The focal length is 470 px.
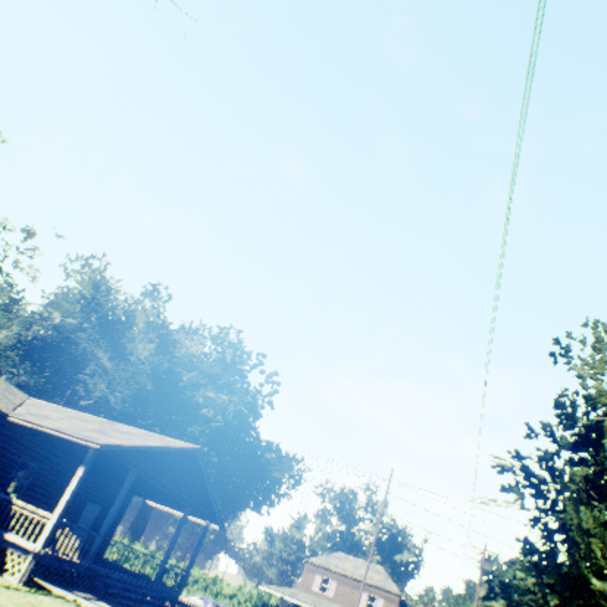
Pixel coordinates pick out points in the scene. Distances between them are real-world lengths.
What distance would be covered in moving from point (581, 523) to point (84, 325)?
71.5 metres

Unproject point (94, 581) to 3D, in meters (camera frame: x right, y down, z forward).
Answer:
(-7.31, 9.77, 14.90)

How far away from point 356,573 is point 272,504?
2140cm

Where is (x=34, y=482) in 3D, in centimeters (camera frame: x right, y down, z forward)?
(-1133, 763, 1829)

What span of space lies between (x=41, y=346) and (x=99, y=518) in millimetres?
49746

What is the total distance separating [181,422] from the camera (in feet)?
209

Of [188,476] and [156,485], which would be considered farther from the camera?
[188,476]

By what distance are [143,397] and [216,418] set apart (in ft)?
37.3

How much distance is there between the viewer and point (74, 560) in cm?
1408

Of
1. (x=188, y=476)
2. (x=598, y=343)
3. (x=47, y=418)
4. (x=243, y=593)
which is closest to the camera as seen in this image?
(x=598, y=343)

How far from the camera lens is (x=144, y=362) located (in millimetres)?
68915

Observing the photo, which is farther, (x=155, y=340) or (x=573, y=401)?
(x=155, y=340)

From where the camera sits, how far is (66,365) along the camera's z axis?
237ft

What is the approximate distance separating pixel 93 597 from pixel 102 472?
7489mm

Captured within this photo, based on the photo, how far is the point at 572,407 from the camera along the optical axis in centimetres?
575

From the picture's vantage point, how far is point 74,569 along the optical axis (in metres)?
14.4

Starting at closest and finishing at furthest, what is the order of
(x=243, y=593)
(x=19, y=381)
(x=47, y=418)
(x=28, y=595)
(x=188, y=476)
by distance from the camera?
(x=28, y=595) < (x=47, y=418) < (x=188, y=476) < (x=243, y=593) < (x=19, y=381)

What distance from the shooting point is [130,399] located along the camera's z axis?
6249 centimetres

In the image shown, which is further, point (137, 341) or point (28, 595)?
point (137, 341)

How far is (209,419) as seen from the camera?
209 ft

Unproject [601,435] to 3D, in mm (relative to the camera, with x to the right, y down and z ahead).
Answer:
(3315, 1529, 5323)

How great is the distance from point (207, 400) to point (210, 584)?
28830mm

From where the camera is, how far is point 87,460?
1456 centimetres
